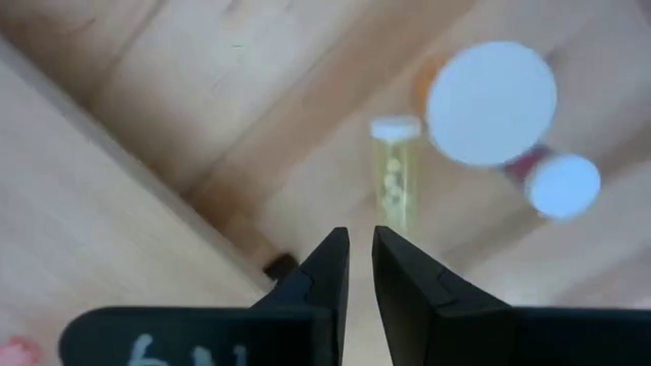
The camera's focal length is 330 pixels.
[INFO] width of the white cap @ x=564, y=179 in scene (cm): 2.6
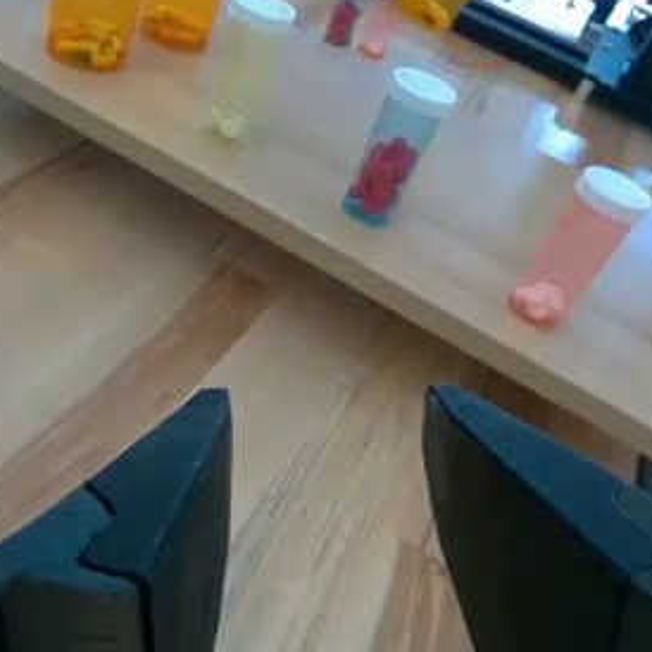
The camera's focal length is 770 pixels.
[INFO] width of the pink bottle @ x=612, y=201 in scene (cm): 2.1
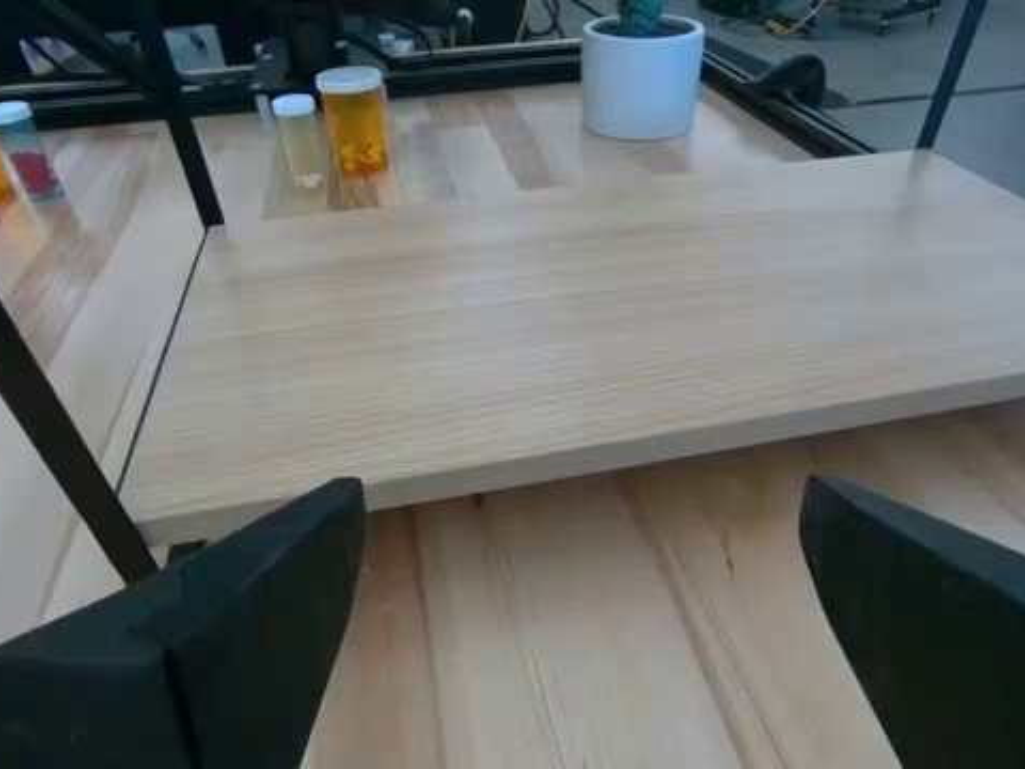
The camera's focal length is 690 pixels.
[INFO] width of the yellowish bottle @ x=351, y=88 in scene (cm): 4.5
